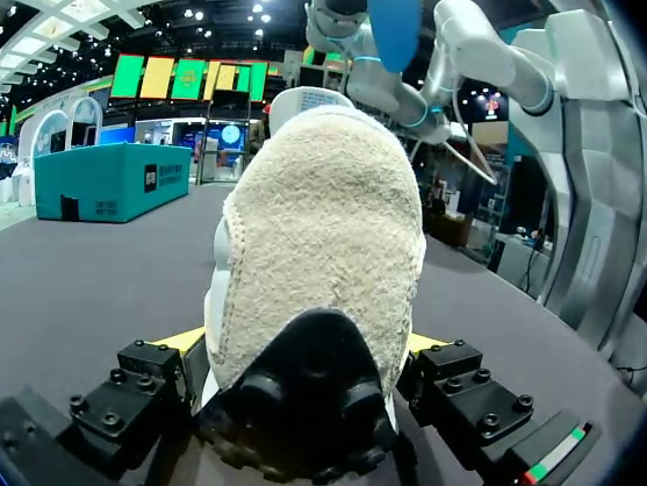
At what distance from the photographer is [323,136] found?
6.9 cm

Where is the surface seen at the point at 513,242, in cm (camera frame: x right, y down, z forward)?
(88.2, -0.3, 88.5)

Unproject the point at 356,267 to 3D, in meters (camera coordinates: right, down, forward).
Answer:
(0.009, 0.007, 0.065)

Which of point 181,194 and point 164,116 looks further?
point 164,116

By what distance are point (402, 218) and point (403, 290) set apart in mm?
21

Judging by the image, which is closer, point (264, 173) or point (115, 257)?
point (264, 173)

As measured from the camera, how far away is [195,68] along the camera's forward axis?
4.354 meters

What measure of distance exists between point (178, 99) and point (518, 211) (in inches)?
261.80

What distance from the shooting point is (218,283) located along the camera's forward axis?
0.216ft

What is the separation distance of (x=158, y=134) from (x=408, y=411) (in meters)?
6.563

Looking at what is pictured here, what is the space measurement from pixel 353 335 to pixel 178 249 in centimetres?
27.3

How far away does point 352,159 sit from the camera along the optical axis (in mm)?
68

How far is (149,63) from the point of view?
3771 mm

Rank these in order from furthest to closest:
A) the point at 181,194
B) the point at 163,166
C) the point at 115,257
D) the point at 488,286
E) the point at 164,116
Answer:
1. the point at 164,116
2. the point at 181,194
3. the point at 163,166
4. the point at 488,286
5. the point at 115,257

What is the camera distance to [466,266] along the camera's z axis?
1.172 ft

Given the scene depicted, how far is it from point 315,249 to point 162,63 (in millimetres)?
7234

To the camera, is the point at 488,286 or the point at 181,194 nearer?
the point at 488,286

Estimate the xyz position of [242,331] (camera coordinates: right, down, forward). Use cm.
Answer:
(-2.1, 2.3, 5.9)

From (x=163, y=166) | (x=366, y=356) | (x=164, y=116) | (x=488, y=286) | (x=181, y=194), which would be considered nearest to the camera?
(x=366, y=356)

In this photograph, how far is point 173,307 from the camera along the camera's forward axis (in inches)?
6.20

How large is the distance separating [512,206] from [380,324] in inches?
66.95

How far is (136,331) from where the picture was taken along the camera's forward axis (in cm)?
12.1

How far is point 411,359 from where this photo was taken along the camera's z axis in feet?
0.267
